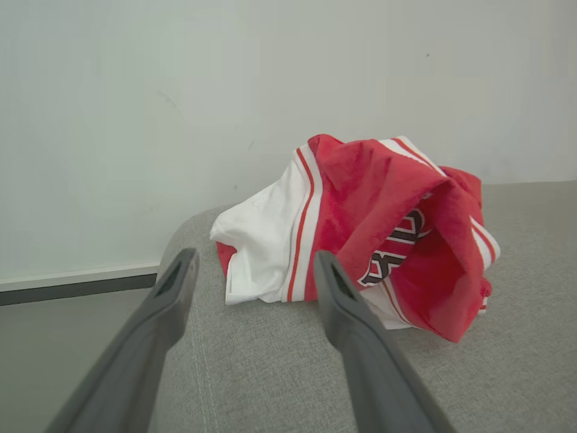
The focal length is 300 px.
### Need depth of the pale wall @ (116,119) from the camera. Reply in plain English.
The range from the camera to the pale wall @ (116,119) is 0.50 m.

### So how far away from us is the seat @ (537,336) in this picture? Reply in plain English.
The range from the camera to the seat @ (537,336) is 0.22 m.

### For the spot at (471,104) and the spot at (106,264), which is farther from the camera? Reply in plain English.
In this photo, of the spot at (471,104) and the spot at (106,264), the more distant one is the spot at (471,104).

### Between the spot at (556,96) and the spot at (152,130), which is further from where the shot was taken? Reply in plain English.
Of the spot at (152,130) and the spot at (556,96), the camera is farther from the spot at (556,96).

